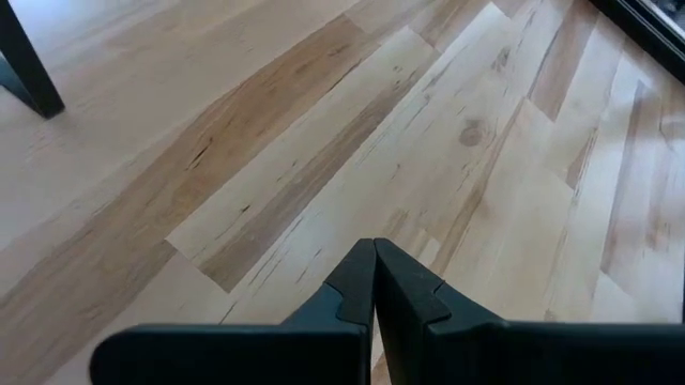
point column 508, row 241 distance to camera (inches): 10.5
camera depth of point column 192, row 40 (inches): 9.1
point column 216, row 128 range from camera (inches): 8.4
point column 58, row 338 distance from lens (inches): 5.9
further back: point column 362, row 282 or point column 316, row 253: point column 316, row 253
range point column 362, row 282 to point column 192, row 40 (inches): 8.9
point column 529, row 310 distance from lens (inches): 9.8
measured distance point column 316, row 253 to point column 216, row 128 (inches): 3.9
